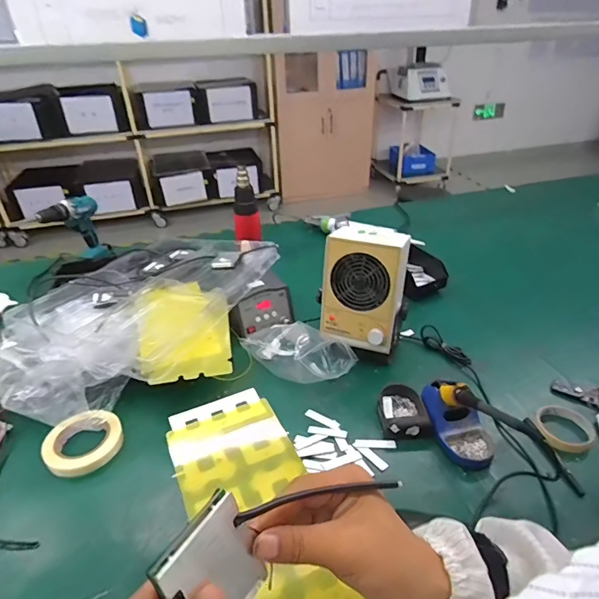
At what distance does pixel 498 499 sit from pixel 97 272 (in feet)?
2.80

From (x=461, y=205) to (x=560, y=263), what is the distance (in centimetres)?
37.2

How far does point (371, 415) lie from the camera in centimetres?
72.6

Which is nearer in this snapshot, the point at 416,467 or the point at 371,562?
the point at 371,562

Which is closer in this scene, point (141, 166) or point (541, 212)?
point (541, 212)

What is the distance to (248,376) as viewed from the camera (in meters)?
0.81

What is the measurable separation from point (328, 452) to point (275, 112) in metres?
2.50

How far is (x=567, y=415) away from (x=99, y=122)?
2621mm

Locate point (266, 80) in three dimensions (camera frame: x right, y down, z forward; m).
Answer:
(-0.202, -1.351, 2.613)

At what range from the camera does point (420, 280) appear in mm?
1059

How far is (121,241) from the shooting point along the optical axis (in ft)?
8.93

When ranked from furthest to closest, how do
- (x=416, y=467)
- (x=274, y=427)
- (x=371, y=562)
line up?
1. (x=416, y=467)
2. (x=274, y=427)
3. (x=371, y=562)

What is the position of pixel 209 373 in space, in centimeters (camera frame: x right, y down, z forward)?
(-15.2, 12.5, 71.6)

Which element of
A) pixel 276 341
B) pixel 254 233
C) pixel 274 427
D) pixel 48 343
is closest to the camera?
pixel 274 427

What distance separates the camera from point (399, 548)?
282 millimetres

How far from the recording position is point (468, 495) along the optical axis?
60.4 centimetres

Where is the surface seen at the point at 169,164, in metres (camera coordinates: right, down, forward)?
(-0.824, -0.856, 2.700)

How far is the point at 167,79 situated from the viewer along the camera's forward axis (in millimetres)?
2428

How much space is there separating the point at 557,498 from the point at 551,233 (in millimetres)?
1016

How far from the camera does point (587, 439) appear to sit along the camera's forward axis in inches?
26.41

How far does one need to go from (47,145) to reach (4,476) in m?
2.33

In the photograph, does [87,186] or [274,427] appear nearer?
[274,427]

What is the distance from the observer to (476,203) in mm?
1507
